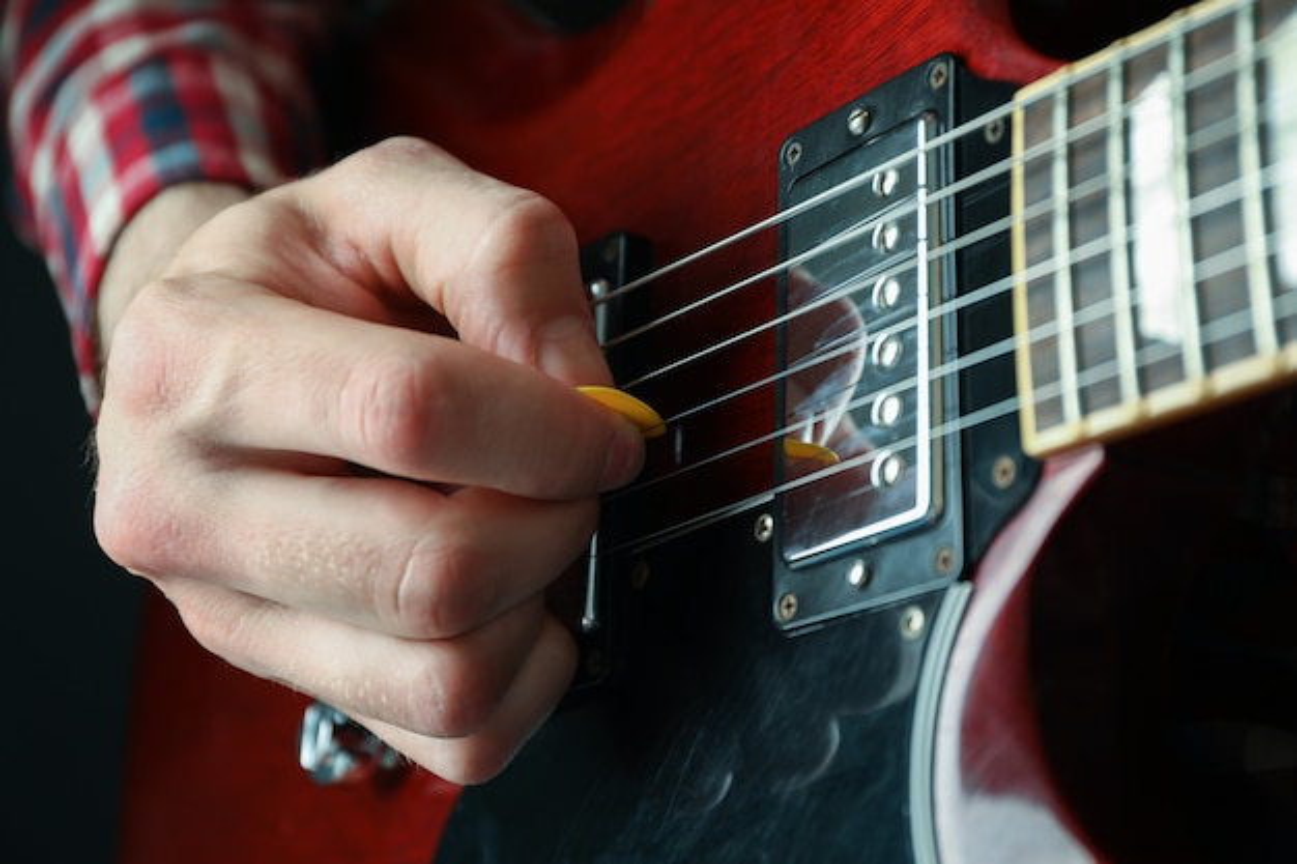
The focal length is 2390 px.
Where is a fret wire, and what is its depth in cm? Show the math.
Pixel: (1184, 206)
Opposite edges: (1175, 19), (1192, 380)
Apparent size = √((1192 − 1175)² + (380 − 19)²) = 361 px
Real size ≈ 5.1 cm
Depth = focal length × real size / apparent size = 2390 × 5.1 / 361 = 33.8 cm
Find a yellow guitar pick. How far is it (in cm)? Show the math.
Pixel: (626, 409)
Opposite edges: (581, 386), (666, 432)
Apparent size = √((666 − 581)² + (432 − 386)²) = 97 px
Real size ≈ 1.7 cm
Depth = focal length × real size / apparent size = 2390 × 1.7 / 97 = 41.9 cm
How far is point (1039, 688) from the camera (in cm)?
36.2
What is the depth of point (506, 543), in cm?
39.8
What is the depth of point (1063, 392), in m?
0.352
